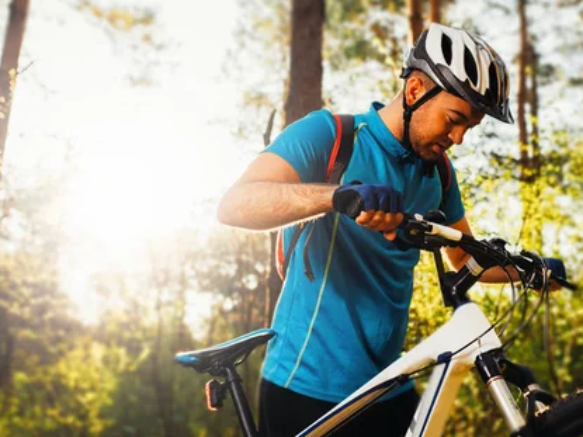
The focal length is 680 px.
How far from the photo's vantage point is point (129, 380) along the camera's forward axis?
1468 cm

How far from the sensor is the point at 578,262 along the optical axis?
6.82 meters

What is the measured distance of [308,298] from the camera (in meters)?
2.20

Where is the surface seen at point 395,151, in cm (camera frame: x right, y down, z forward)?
(35, -22, 224)

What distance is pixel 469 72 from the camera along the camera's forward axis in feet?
6.88

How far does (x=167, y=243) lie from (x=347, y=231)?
561 cm

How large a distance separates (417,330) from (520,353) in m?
1.65

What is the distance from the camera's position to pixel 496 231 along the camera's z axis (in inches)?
183

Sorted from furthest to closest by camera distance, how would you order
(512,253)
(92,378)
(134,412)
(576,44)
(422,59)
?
(576,44) → (134,412) → (92,378) → (422,59) → (512,253)

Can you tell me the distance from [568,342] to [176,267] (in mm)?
4447

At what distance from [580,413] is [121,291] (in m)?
8.67

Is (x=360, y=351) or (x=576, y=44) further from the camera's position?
(x=576, y=44)

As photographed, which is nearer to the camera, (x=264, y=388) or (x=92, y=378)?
(x=264, y=388)

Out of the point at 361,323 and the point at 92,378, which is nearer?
the point at 361,323

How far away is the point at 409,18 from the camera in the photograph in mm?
8498

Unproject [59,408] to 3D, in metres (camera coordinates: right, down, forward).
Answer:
(-3.89, 3.19, 11.56)

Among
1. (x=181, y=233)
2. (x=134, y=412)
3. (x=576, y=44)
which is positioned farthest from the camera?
(x=576, y=44)

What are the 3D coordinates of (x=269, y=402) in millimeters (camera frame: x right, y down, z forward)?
(-74, 610, 2241)

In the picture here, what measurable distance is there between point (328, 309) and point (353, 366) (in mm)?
196

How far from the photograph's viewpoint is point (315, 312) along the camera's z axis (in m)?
2.18

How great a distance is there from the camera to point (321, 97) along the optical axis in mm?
5238

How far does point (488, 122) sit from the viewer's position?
436 cm

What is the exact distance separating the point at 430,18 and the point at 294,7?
3.98 m
